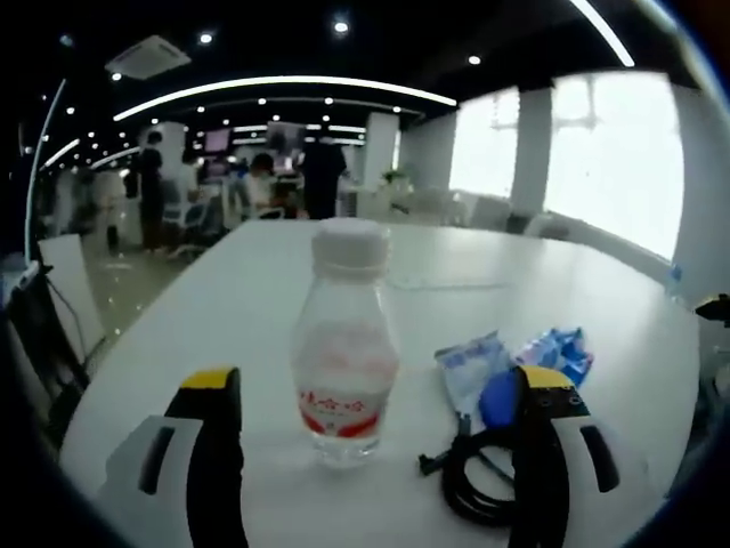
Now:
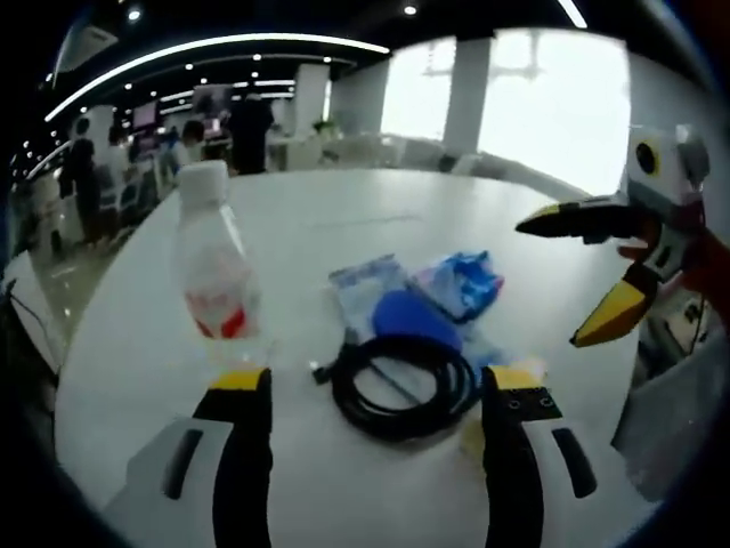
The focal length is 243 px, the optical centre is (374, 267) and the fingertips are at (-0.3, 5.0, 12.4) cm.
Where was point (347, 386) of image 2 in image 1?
[458, 478]
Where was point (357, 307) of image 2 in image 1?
[465, 390]
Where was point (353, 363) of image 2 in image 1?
[463, 454]
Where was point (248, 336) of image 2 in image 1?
[369, 435]
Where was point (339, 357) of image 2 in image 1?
[451, 448]
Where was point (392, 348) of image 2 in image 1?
[503, 438]
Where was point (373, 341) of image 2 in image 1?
[485, 432]
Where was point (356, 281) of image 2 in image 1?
[463, 361]
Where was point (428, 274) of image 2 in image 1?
[533, 356]
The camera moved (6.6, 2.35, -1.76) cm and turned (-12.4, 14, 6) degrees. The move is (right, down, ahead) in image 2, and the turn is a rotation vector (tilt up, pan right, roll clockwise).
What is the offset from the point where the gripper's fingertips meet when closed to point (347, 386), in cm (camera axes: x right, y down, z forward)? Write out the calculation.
Match in image 1: (458, 478)
Lens distortion: too large to triangulate
Estimated depth ≈ 17.8 cm
Right of the camera ≈ -2.2 cm
Down from the camera ≈ 9.6 cm
Offset = (right, down, depth) - fingertips = (-2.2, 9.6, 17.8) - (-0.3, 5.0, 12.4) = (-1.9, 4.6, 5.4) cm
Between the fingers? no
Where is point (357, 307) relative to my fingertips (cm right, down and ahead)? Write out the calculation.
Match in image 1: (465, 390)
Lens distortion: too large to triangulate
Estimated depth ≈ 26.9 cm
Right of the camera = (x - centre x) * depth / focal length = (357 - 374) * 26.9 / 243 = -1.9 cm
Down from the camera = (y - centre y) * depth / focal length = (307 - 267) * 26.9 / 243 = 4.4 cm
Offset = (right, down, depth) - fingertips = (-1.9, 4.4, 26.9) - (-0.3, 5.0, 12.4) = (-1.6, -0.6, 14.5) cm
Between the fingers? no
